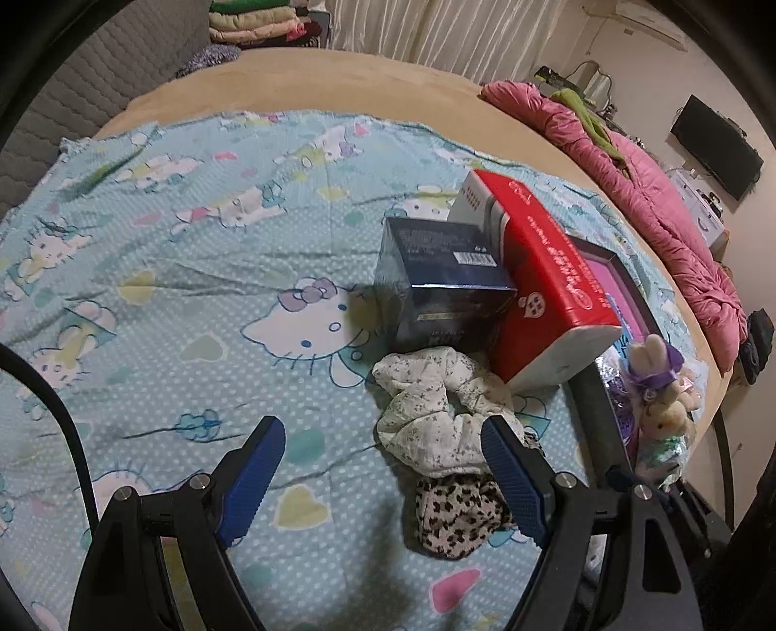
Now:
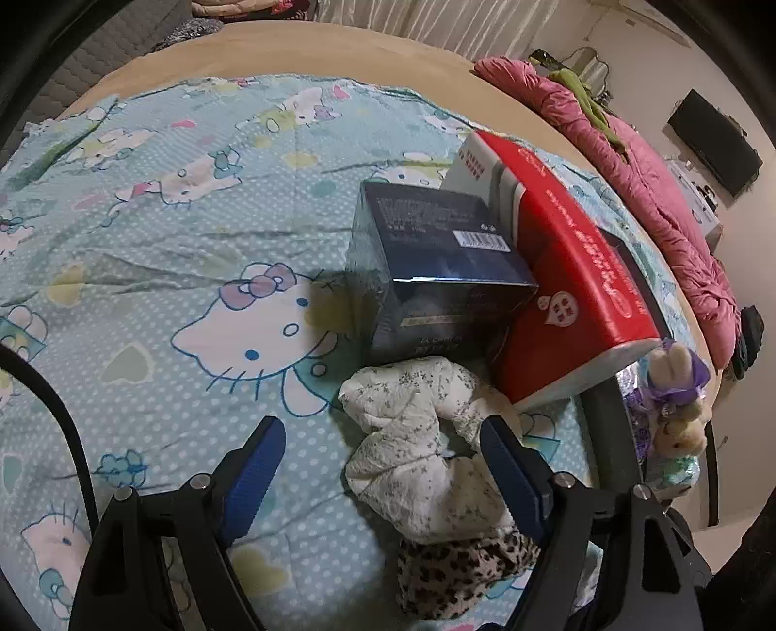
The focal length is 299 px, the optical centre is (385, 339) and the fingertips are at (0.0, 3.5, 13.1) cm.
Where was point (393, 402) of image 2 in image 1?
[413, 370]
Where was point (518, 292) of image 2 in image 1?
[503, 295]
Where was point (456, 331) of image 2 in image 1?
[458, 326]
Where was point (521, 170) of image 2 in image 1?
[507, 202]
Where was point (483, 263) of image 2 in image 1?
[475, 274]
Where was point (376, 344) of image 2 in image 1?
[399, 334]
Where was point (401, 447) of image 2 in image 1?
[418, 403]
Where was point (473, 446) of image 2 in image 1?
[473, 412]
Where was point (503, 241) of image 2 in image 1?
[492, 258]
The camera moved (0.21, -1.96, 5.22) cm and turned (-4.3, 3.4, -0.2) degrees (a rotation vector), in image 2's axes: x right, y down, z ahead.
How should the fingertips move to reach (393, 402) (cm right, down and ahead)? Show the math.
In image 1: (413, 370)
Lens distortion: small
With the camera's turn undone = (413, 370) rotated by (4.3, -3.4, 0.2) degrees = (395, 347)
Parallax in y = 347 - 402 = -55 px
Pixels from centre = 347 - 339 = 8 px
Depth = (focal length · move down - pixels from centre · move ahead) / parallax = (299 · (-1.96) - 8 · 5.22) / (-55) = (-586.04 - 41.76) / (-55) = -627.8 / (-55) = 11.4 cm
Right of the camera = (x - centre x) · depth / focal length = (393 - 385) · 11.4 / 299 = 0.3 cm
Down from the camera = (y - centre y) · depth / focal length = (402 - 339) · 11.4 / 299 = 2.4 cm
From the fingertips = (right, down, depth) - fingertips = (0.3, 2.4, 11.4) - (0.0, 3.5, 13.1) = (0.3, -1.1, -1.7) cm
Between the fingers? maybe
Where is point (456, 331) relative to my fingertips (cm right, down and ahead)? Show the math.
In image 1: (458, 326)
Lens distortion: small
With the camera's turn undone = (458, 326) rotated by (4.3, -3.4, 0.2) degrees = (440, 304)
Parallax in y = 304 - 331 = -27 px
Pixels from centre = 304 - 339 = -35 px
Depth = (focal length · move down - pixels from centre · move ahead) / parallax = (299 · (-1.96) - (-35) · 5.22) / (-27) = (-586.04 - (-182.7)) / (-27) = -403.34 / (-27) = 14.9 cm
Right of the camera = (x - centre x) · depth / focal length = (456 - 385) · 14.9 / 299 = 3.5 cm
Down from the camera = (y - centre y) · depth / focal length = (331 - 339) · 14.9 / 299 = -0.4 cm
From the fingertips = (right, down, depth) - fingertips = (3.5, -0.4, 14.9) - (0.0, 3.5, 13.1) = (3.5, -3.9, 1.8) cm
Between the fingers? no
